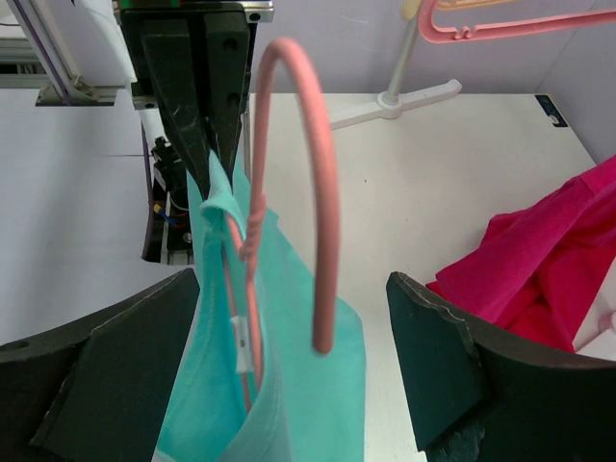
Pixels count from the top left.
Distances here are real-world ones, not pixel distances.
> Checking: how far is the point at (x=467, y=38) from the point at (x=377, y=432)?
Around 478 mm.
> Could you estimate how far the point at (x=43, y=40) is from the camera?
Around 657 mm.
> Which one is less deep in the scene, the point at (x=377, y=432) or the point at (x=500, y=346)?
The point at (x=500, y=346).
